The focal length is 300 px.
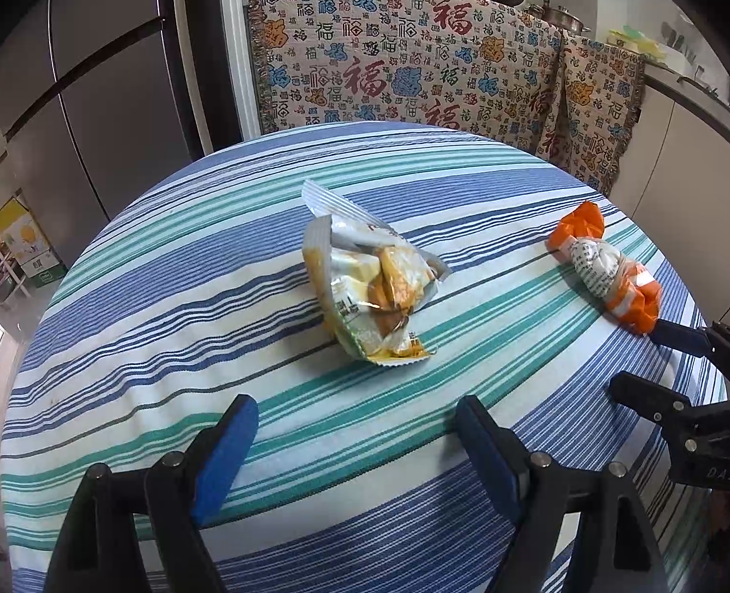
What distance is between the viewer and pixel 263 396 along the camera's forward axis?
118mm

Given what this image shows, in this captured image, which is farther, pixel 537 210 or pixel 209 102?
pixel 209 102

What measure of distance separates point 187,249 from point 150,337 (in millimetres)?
77

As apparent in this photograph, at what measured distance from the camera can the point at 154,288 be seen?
159 mm

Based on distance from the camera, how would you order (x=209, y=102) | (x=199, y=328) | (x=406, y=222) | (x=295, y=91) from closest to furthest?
1. (x=199, y=328)
2. (x=406, y=222)
3. (x=209, y=102)
4. (x=295, y=91)

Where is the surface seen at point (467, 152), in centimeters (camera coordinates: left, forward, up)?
(-12.9, 32.2, 18.1)

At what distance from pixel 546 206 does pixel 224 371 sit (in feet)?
0.995

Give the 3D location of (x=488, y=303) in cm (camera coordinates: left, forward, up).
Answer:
(-7.0, 15.7, -0.3)

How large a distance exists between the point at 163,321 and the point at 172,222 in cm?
11.7

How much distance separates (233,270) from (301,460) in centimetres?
12.0

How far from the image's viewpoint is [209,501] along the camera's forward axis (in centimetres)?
5.9

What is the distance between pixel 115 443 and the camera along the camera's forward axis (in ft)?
0.299

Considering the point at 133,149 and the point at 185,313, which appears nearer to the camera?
the point at 185,313

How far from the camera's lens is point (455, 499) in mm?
90

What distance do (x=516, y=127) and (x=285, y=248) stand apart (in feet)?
3.354

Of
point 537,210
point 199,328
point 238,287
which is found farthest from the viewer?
point 537,210

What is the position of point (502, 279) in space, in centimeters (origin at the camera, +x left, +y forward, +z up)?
(-8.6, 17.0, 1.1)

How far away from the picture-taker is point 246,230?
197 mm

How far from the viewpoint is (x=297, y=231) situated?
195mm

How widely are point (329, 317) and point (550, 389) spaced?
0.372 ft

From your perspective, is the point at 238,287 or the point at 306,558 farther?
the point at 238,287

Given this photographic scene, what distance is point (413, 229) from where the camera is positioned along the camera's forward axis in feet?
0.658

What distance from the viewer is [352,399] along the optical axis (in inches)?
4.67
